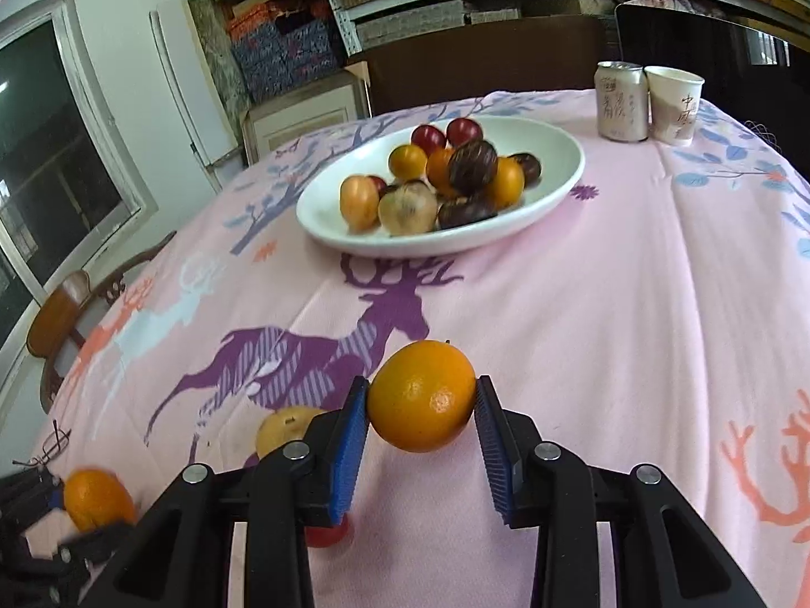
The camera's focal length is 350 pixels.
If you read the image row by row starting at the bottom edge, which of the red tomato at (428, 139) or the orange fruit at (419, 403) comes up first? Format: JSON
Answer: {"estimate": "the orange fruit"}
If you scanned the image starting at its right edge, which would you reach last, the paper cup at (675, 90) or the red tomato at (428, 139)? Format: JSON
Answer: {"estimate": "the red tomato"}
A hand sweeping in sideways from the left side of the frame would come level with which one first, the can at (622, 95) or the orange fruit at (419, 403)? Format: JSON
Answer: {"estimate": "the orange fruit"}
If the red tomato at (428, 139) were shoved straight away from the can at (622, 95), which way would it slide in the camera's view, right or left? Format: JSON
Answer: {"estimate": "left"}
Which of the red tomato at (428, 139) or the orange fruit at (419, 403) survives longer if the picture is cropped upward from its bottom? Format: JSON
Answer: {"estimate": "the red tomato"}
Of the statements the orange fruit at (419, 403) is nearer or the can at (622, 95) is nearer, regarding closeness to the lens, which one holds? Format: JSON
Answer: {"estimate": "the orange fruit is nearer"}
